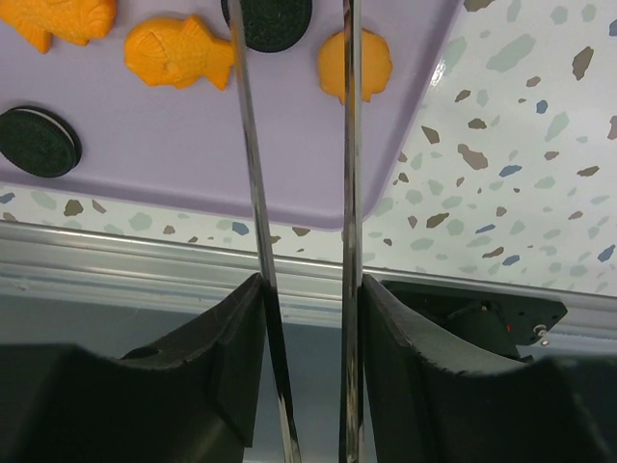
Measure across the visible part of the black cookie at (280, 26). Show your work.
Real size: about 3.3 cm
Edge pixels: (244, 26), (308, 26)
Size in pixels = 308 - 244 = 64 px
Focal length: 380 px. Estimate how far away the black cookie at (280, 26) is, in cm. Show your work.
Depth = focal length * real size / size in pixels = 380 * 3.3 / 64 = 19.6 cm
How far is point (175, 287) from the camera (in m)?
0.352
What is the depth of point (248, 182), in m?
0.277
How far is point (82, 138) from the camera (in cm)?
24.7
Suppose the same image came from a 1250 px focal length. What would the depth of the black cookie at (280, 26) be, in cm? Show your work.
Depth = focal length * real size / size in pixels = 1250 * 3.3 / 64 = 64.5 cm
